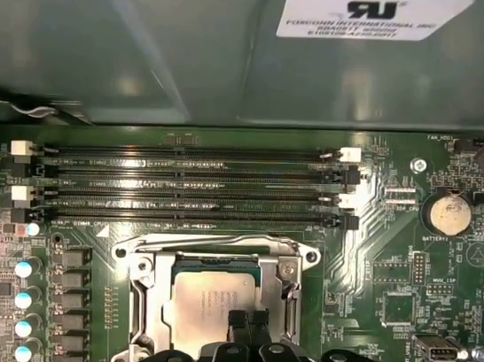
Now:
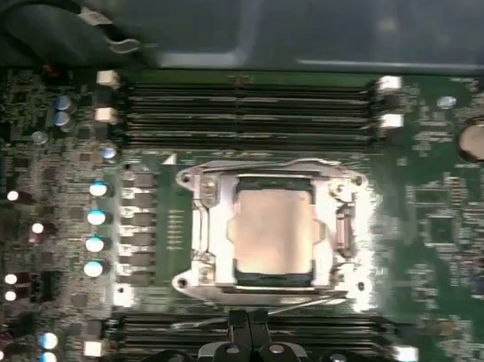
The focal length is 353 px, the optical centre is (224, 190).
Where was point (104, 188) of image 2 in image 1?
[29, 269]
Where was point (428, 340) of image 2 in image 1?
out of view
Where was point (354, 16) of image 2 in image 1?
[300, 99]
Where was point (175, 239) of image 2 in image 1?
[112, 317]
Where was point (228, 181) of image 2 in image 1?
[165, 260]
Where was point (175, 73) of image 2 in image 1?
[107, 130]
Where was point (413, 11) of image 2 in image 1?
[372, 98]
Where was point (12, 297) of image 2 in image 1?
out of view
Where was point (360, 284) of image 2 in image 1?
out of view
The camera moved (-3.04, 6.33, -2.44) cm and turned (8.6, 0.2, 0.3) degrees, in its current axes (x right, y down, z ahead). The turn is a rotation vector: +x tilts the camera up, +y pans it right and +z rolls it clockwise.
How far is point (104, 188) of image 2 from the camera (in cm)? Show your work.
Match in image 1: (29, 269)
Lens distortion: small
Corrected for the turn = (29, 269) rotated by (-8.6, -0.2, -0.3) degrees = (19, 328)
Parallax in y = 328 - 188 = 140 px
Pixels from centre = 328 - 190 = 138 px
Depth = (focal length × move down - pixels from centre × move ahead) / parallax = (353 × 6.33 - 138 × (-2.44)) / 140 = (2234.49 - (-336.72)) / 140 = 2571.21 / 140 = 18.4 cm
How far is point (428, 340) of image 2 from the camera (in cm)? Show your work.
Match in image 1: out of view, so can't triangulate
Estimated depth ≈ 18.2 cm
